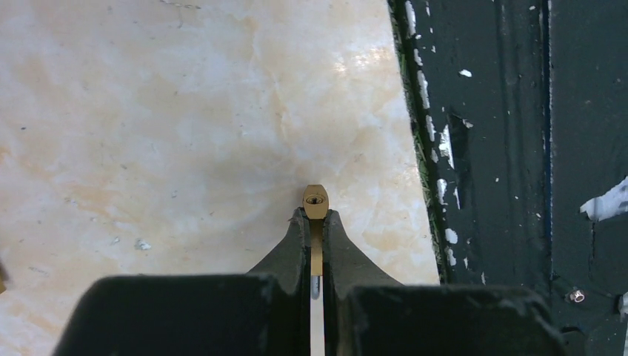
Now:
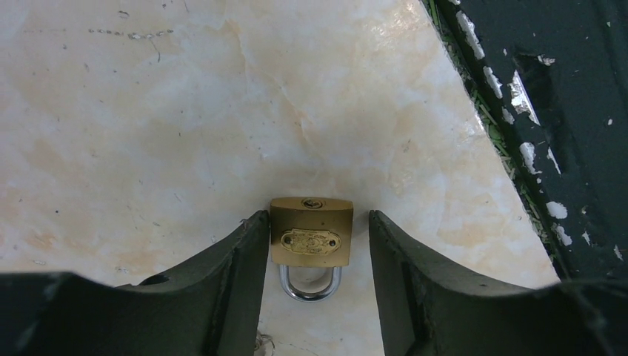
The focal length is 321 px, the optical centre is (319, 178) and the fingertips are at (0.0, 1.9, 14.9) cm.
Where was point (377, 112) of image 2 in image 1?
[343, 125]
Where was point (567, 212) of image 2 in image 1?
[457, 239]
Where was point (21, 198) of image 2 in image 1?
out of view
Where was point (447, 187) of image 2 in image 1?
[379, 198]
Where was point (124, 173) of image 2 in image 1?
[110, 112]
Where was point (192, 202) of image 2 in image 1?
[166, 156]
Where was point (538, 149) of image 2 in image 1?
[448, 186]
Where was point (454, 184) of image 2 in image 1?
[385, 197]
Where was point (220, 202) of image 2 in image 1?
[192, 163]
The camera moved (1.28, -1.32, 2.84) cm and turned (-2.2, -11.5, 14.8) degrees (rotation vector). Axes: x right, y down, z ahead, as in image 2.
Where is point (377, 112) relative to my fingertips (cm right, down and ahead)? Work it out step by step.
Match in image 1: (343, 125)
Lens distortion: small
Without the rotation = (343, 125) rotated by (2.2, 11.5, -14.8) degrees = (393, 97)
Parallax in x = 393 - 377 = 16 px
Pixels from centre = 393 - 319 = 74 px
Depth = (focal length * move right - pixels from centre * move ahead) / parallax = (321 * 1.28 - 74 * 2.84) / 16 = (410.88 - 210.16) / 16 = 200.72 / 16 = 12.5 cm
Right of the camera = (x - centre x) * depth / focal length = (377 - 319) * 12.5 / 321 = 2.3 cm
Down from the camera = (y - centre y) * depth / focal length = (112 - 178) * 12.5 / 321 = -2.6 cm
From the fingertips = (right, down, depth) - fingertips = (2.3, -2.6, 12.5) - (0.0, 1.9, 14.9) = (2.3, -4.5, -2.4) cm
Between the fingers? no
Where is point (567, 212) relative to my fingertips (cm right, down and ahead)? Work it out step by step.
Match in image 1: (457, 239)
Lens distortion: small
Without the rotation = (457, 239) rotated by (2.2, 11.5, -14.8) degrees = (552, 183)
Parallax in y = 183 - 212 = -29 px
Pixels from centre = 183 - 178 = 5 px
Depth = (focal length * move down - pixels from centre * move ahead) / parallax = (321 * (-1.32) - 5 * 2.84) / (-29) = (-423.72 - 14.2) / (-29) = -437.92 / (-29) = 15.1 cm
Right of the camera: about 11.9 cm
Down from the camera: about 1.6 cm
From the fingertips = (right, down, depth) - fingertips = (11.9, 1.6, 15.1) - (0.0, 1.9, 14.9) = (11.9, -0.3, 0.2) cm
Between the fingers? no
